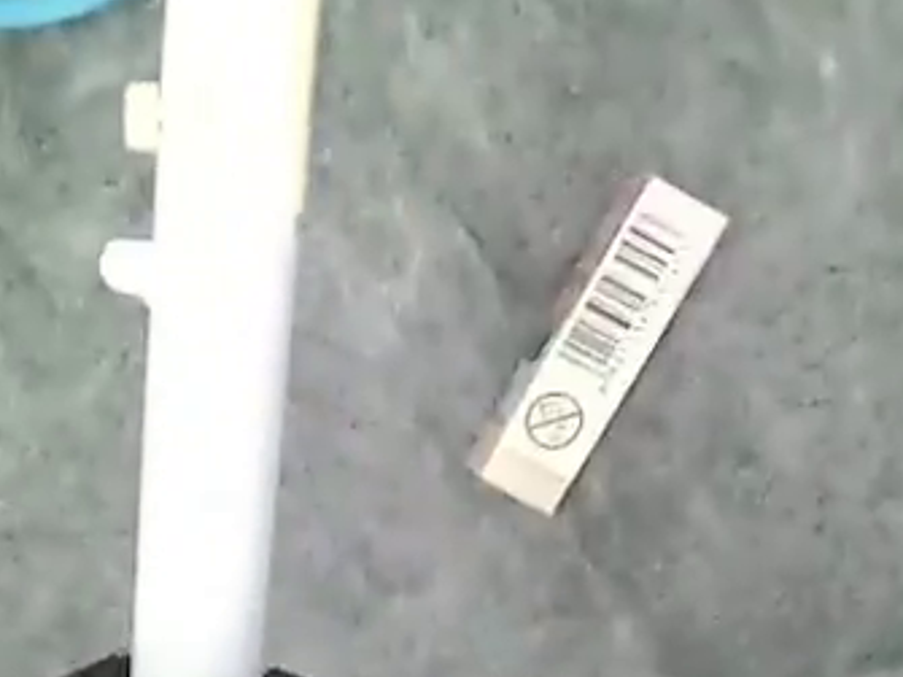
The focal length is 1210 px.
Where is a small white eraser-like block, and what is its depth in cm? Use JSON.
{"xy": [621, 298], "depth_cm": 20.6}
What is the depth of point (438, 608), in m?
0.236
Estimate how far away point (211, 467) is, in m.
0.111
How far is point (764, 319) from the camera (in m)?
0.225
